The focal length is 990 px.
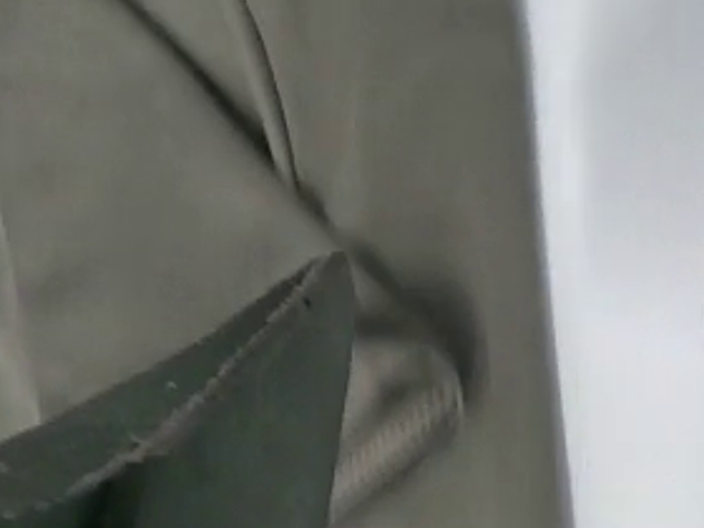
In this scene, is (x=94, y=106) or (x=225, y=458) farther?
(x=94, y=106)

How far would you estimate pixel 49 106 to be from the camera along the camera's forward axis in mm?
284

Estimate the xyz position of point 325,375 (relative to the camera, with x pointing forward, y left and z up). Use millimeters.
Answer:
(135, 4, -15)

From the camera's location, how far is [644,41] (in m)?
0.215

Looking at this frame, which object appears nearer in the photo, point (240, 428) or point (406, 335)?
point (240, 428)

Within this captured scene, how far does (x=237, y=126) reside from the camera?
10.26 inches

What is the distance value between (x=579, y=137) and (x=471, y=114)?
2.6 cm

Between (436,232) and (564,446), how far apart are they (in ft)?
0.198

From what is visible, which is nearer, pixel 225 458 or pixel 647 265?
pixel 225 458

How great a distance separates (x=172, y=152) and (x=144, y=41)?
3.0 cm

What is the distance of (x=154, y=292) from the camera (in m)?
0.275

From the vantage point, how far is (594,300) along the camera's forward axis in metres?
0.224

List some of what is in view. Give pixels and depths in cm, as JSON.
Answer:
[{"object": "grey t-shirt", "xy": [214, 132], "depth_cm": 26.1}]

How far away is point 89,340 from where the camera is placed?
0.287m

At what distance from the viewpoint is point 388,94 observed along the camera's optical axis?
0.237m

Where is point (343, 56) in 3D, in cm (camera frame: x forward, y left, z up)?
(24.1, 0.2, 5.1)

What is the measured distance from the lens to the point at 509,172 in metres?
0.227

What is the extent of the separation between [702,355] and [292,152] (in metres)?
0.113
